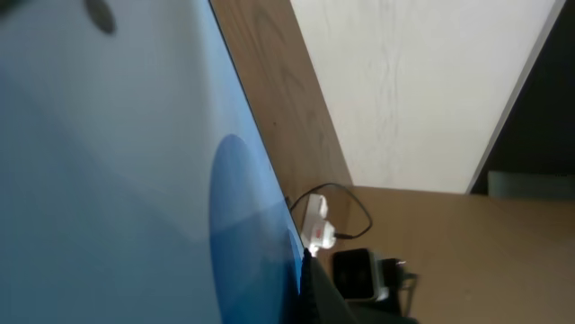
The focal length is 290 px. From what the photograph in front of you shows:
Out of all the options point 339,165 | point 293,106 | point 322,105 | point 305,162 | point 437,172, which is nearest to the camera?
point 293,106

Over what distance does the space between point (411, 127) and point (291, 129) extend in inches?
13.96

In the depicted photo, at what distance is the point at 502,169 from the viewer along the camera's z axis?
0.784 meters

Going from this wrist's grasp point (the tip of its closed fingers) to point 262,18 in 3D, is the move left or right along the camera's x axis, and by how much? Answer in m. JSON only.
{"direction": "left", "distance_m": 0.032}

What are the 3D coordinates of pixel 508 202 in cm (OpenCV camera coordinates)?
(67.4, 12.4, 88.9)

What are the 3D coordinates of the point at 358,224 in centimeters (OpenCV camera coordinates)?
(22.8, 20.6, 97.1)

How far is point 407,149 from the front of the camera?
769 millimetres

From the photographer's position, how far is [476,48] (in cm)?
46.7

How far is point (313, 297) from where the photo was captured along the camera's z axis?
6.6 cm

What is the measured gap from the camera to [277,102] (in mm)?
419

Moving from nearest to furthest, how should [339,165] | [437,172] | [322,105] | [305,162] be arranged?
[305,162] → [322,105] → [339,165] → [437,172]

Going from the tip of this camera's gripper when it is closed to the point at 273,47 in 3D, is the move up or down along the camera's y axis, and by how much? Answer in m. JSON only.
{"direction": "up", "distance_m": 0.189}

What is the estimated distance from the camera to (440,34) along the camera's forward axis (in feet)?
1.510

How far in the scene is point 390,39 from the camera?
48.9cm

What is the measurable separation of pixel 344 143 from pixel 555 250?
67.1 cm

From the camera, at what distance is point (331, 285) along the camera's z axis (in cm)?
7.1

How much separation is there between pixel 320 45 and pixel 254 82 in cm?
23.3

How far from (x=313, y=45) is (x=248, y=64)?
210mm

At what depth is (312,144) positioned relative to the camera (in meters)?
0.567

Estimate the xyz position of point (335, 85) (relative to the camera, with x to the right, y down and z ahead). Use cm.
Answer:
(9.7, -16.3, 61.3)

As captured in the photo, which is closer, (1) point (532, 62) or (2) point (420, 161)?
(1) point (532, 62)

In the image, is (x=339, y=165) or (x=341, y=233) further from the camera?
(x=341, y=233)

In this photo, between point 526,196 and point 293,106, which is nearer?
point 293,106

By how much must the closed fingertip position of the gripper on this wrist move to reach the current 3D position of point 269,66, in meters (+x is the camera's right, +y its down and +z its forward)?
(-0.025, -0.163, 0.295)

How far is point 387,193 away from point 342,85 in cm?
50.9

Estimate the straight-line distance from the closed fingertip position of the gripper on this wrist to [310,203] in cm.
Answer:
48.5

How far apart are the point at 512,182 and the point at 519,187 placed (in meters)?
0.034
